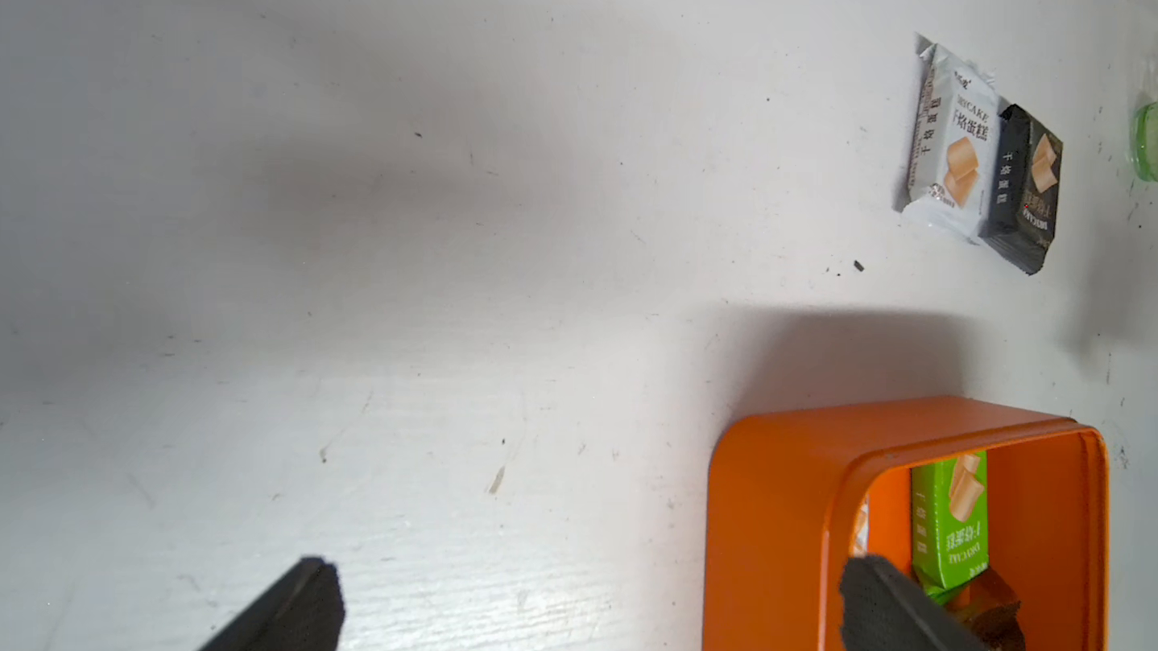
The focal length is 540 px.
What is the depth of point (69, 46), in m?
0.12
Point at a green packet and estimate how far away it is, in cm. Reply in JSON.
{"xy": [949, 504], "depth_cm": 25.2}
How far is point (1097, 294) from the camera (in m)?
0.38
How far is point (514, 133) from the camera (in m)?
0.17
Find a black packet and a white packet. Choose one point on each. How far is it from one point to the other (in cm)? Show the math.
Black packet: at (1030, 158), depth ≈ 30.3 cm
White packet: at (954, 118), depth ≈ 26.7 cm
Offset in the image plane ≈ 6.7 cm
Depth offset = 30.3 - 26.7 = 3.6 cm
Distance = √(offset in the image plane² + depth offset²) = √(6.7² + 3.6²) = 7.6 cm
